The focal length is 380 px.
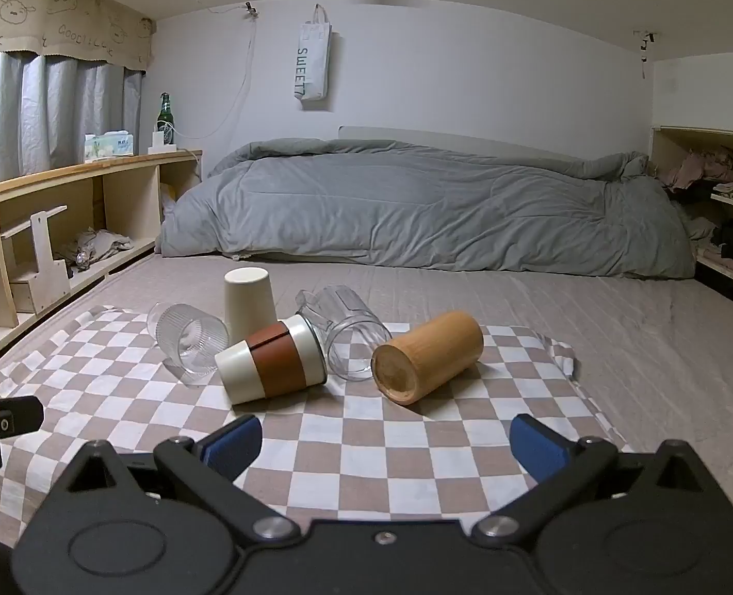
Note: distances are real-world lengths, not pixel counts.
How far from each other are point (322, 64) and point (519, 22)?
31.24 inches

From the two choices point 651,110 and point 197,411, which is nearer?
point 197,411

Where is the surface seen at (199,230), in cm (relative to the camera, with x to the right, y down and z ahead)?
(-48.2, -19.7, 102.7)

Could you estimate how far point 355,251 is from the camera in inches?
41.82

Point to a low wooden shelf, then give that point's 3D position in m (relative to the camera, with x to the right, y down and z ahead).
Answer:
[70,212], at (-0.913, -0.278, 0.906)

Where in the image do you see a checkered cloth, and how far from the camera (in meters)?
[406,453], 0.314 meters

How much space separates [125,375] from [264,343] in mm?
204

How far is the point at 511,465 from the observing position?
295mm

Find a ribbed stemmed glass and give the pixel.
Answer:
(189,340)

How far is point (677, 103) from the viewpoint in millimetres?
1050

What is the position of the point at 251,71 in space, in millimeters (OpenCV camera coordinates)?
(-444, -862, 1240)

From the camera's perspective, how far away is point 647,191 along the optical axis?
117.7 centimetres

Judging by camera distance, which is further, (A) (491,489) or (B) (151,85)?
(B) (151,85)

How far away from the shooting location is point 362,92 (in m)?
1.28

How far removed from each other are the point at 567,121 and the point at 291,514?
1.59 metres

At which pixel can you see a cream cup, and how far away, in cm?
[249, 301], 42.5 cm

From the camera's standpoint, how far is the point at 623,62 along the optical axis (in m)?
1.16

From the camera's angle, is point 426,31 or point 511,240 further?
point 426,31

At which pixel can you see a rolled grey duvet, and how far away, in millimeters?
(422, 212), 1088 millimeters

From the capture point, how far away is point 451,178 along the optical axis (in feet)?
3.92

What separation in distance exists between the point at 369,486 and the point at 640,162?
1.66 m

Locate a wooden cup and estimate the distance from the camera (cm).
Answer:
(427, 356), 36.6 cm

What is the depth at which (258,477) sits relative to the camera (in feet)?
0.92
